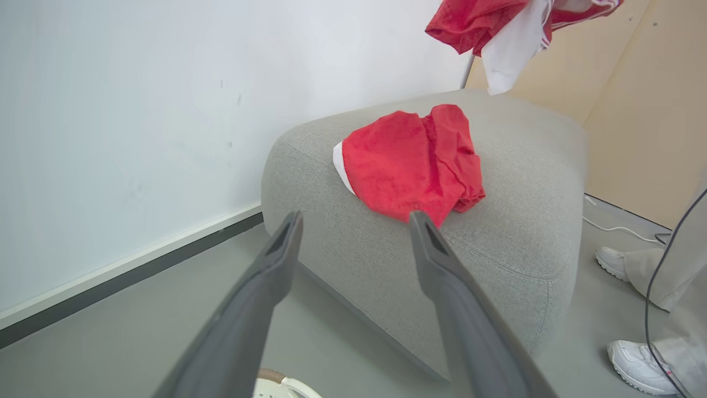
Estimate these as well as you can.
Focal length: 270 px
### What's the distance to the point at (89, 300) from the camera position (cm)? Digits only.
48.6

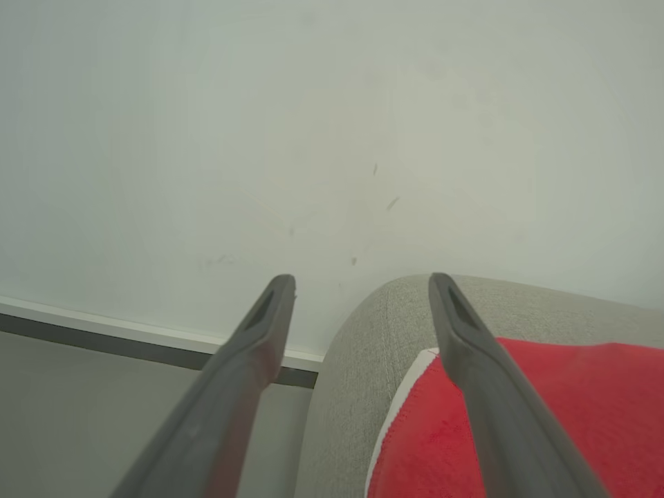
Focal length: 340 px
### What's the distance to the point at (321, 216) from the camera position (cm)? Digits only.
45.2

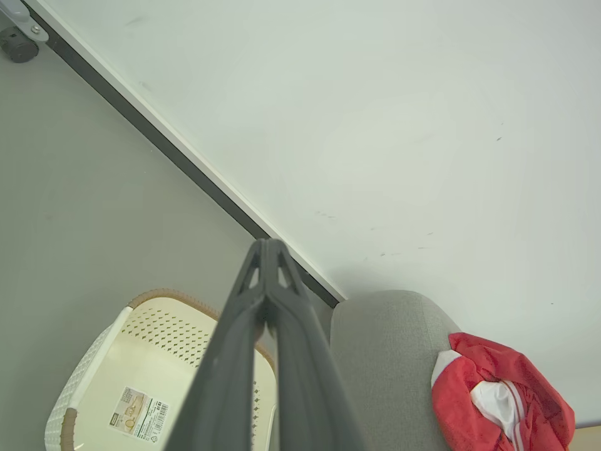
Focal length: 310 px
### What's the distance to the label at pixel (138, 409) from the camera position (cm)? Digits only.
42.8

